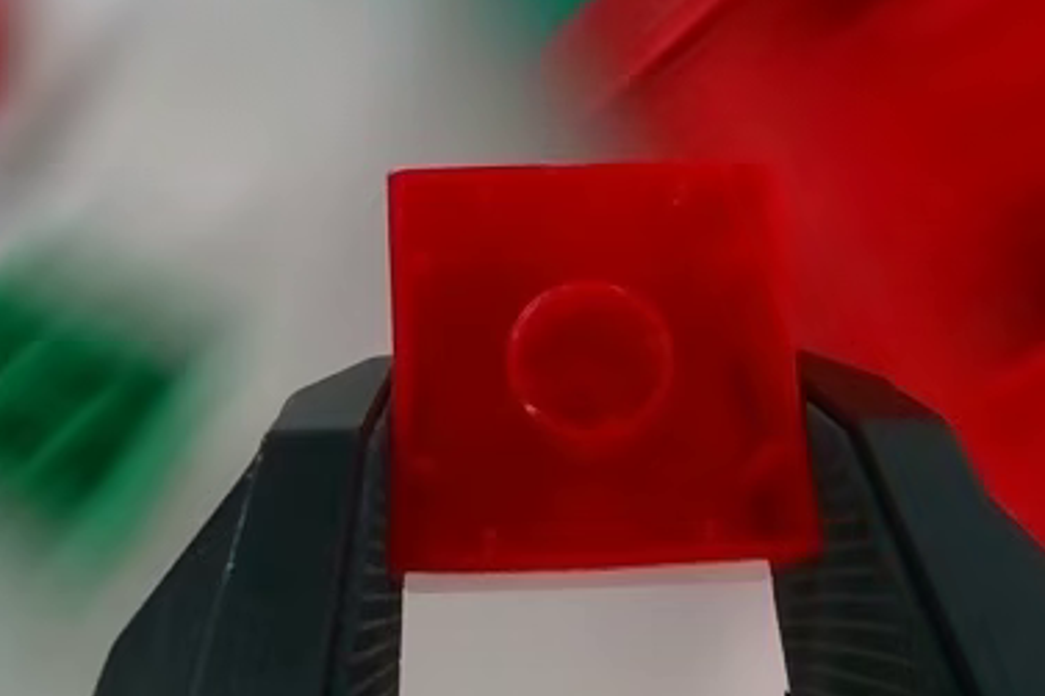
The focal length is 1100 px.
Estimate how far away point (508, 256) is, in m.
0.087
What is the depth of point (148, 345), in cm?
16.7
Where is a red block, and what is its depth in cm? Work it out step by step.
Position in the image: (600, 414)
Opposite edges: (601, 167), (604, 566)
Size in pixels = sqrt((604 - 601)**2 + (566 - 167)**2) = 399 px
Actual size ~ 3.1 cm
Distance = focal length * actual size / size in pixels = 1100 * 3.1 / 399 = 8.5 cm
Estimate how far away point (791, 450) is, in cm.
8.2
